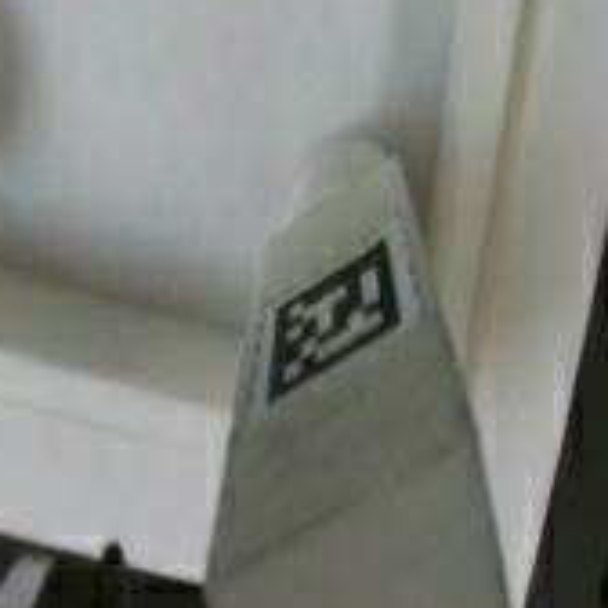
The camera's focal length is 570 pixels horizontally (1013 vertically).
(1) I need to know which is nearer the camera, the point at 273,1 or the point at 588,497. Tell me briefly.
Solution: The point at 273,1 is closer to the camera.
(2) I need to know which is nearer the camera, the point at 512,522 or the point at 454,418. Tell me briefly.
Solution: The point at 454,418 is closer to the camera.
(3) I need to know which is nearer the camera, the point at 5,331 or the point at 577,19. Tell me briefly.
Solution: The point at 577,19 is closer to the camera.
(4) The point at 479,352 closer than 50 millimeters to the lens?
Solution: No.
